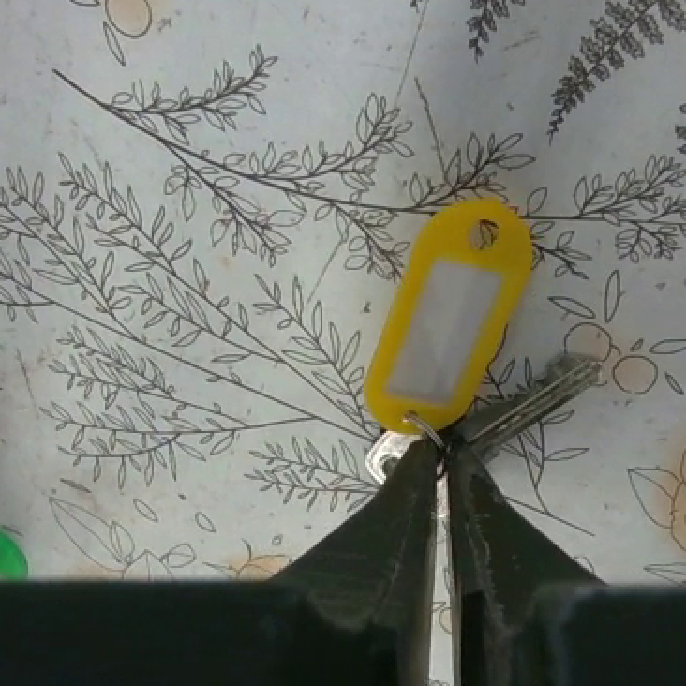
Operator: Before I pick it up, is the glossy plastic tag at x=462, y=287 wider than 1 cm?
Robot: Yes.
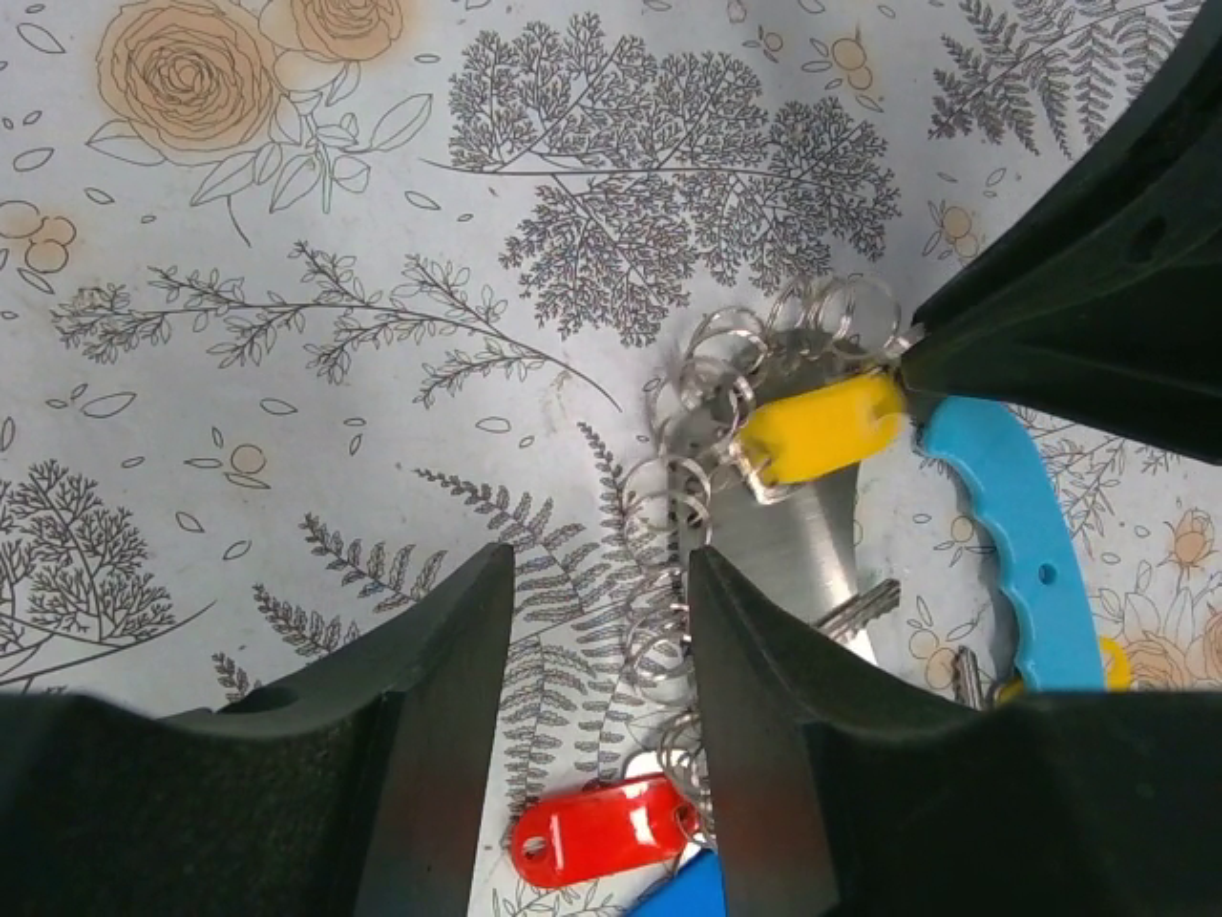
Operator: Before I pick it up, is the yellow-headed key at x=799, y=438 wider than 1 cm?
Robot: Yes.
